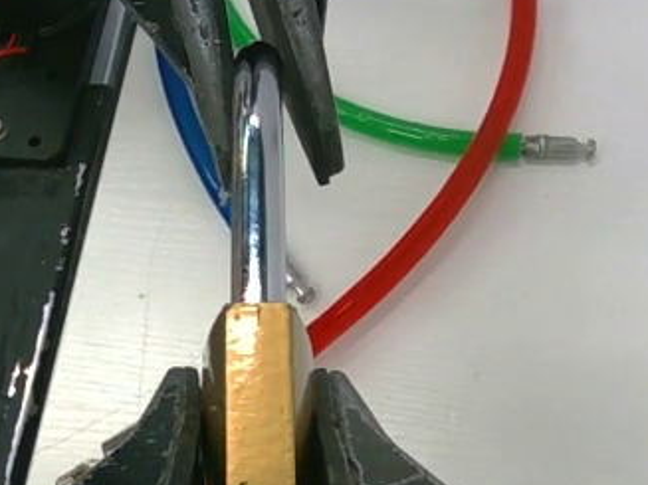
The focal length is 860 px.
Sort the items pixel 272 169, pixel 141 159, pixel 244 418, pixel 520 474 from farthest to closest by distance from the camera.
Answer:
pixel 141 159
pixel 520 474
pixel 272 169
pixel 244 418

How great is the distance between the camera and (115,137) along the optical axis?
42.8cm

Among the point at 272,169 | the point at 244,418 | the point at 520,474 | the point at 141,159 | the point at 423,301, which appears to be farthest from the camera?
the point at 141,159

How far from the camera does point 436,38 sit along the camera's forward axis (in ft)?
1.461

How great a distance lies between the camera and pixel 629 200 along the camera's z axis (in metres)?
0.402

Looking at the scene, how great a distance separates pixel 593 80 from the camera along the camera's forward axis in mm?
431

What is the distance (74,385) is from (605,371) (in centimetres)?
23.0

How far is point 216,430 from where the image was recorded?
10.7 cm

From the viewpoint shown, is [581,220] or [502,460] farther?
[581,220]

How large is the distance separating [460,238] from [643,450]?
11.9 cm

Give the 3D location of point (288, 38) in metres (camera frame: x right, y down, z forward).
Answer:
(-0.006, -0.033, 0.141)

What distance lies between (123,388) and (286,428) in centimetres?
28.1

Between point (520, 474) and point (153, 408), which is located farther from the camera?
point (520, 474)

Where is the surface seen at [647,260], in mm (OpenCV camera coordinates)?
(143, 8, 388)

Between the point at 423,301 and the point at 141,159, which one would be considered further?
the point at 141,159

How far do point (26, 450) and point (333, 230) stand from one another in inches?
6.63

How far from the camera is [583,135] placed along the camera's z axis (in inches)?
16.47

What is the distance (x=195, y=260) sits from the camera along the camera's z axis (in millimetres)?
396

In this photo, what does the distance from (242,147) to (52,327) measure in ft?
0.906

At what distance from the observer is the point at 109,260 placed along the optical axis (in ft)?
1.304

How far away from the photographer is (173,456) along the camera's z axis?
0.326 feet

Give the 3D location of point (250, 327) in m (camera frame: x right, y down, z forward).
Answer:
(-0.010, 0.011, 0.110)

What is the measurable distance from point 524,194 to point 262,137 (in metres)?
0.286
